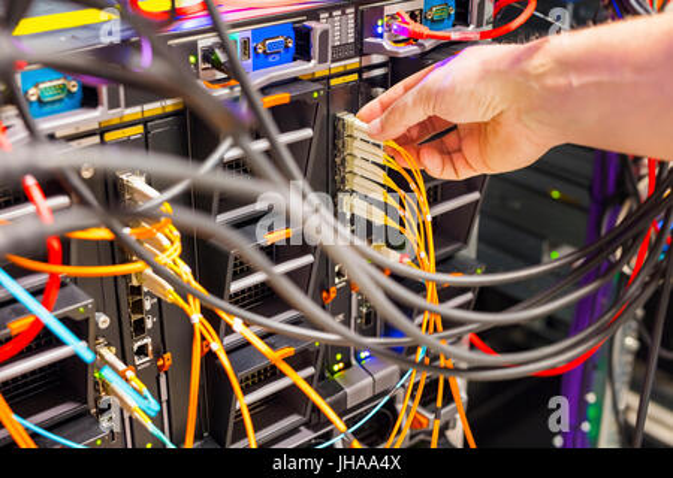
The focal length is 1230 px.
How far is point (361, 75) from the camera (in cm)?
96.0
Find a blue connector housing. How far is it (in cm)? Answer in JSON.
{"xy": [50, 91], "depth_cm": 81.3}
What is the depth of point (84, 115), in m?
0.825
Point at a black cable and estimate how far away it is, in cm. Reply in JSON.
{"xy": [616, 395], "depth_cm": 130.4}
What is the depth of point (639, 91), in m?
0.765
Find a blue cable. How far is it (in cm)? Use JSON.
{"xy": [374, 408], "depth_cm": 106.5}
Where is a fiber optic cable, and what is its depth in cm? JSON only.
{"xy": [47, 433], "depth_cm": 85.1}
